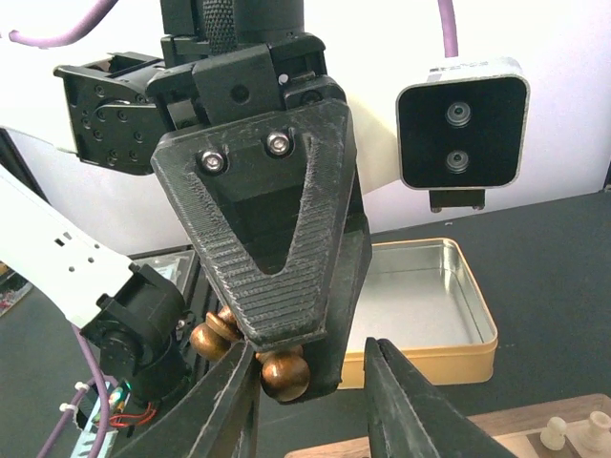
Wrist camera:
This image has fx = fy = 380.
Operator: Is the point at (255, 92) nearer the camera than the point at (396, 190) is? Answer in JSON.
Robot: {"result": true}
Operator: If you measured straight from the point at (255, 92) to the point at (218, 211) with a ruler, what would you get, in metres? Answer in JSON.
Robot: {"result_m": 0.048}
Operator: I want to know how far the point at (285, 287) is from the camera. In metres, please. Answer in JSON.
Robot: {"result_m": 0.080}
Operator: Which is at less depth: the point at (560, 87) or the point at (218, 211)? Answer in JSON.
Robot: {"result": "point at (218, 211)"}
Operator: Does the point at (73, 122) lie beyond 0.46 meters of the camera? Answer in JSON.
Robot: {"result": false}
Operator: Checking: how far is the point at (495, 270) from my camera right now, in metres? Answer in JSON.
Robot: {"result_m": 0.511}
